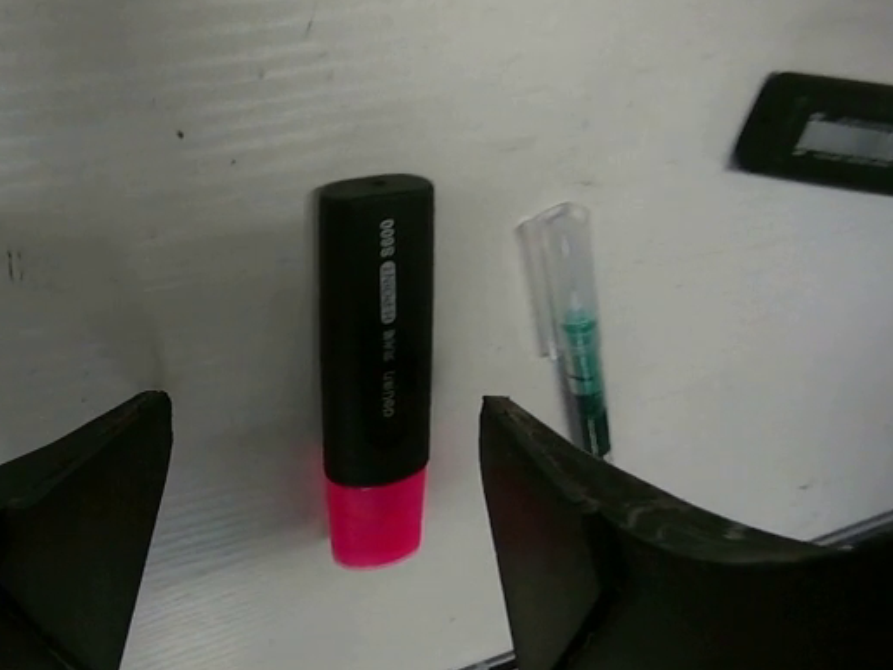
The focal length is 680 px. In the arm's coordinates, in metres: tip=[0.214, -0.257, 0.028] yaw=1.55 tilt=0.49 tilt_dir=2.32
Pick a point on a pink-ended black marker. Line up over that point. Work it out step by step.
Pink-ended black marker: at (371, 221)
Going straight down, the gripper lands at: (301, 374)
Offset right in the picture ≈ 0.012 m
Offset up in the picture ≈ 0.041 m
Picture right, in the arm's axes = (cos(yaw), sin(yaw)) = (cos(1.55), sin(1.55)) = (0.021, 1.000)
Picture up, in the arm's axes = (-sin(yaw), cos(yaw)) = (-1.000, 0.021)
Move = offset right * picture right + offset up * picture up = 0.012 * (0.021, 1.000) + 0.041 * (-1.000, 0.021) = (-0.041, 0.013) m
New position = tip + move = (0.214, -0.257) + (-0.041, 0.013) = (0.173, -0.244) m
Distance to move = sqrt((-0.041)^2 + 0.013^2) = 0.043 m
Already lined up (within 0.02 m)? 0.043 >= 0.02, so no
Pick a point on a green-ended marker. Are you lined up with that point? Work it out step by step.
Green-ended marker: at (557, 235)
Going straight down, the gripper lands at: (301, 374)
Offset right in the picture ≈ 0.060 m
Offset up in the picture ≈ 0.029 m
Picture right, in the arm's axes = (cos(yaw), sin(yaw)) = (cos(1.55), sin(1.55)) = (0.021, 1.000)
Picture up, in the arm's axes = (-sin(yaw), cos(yaw)) = (-1.000, 0.021)
Move = offset right * picture right + offset up * picture up = 0.060 * (0.021, 1.000) + 0.029 * (-1.000, 0.021) = (-0.028, 0.061) m
New position = tip + move = (0.214, -0.257) + (-0.028, 0.061) = (0.186, -0.196) m
Distance to move = sqrt((-0.028)^2 + 0.061^2) = 0.067 m
Lined up (within 0.02 m)? 0.067 >= 0.02, so no
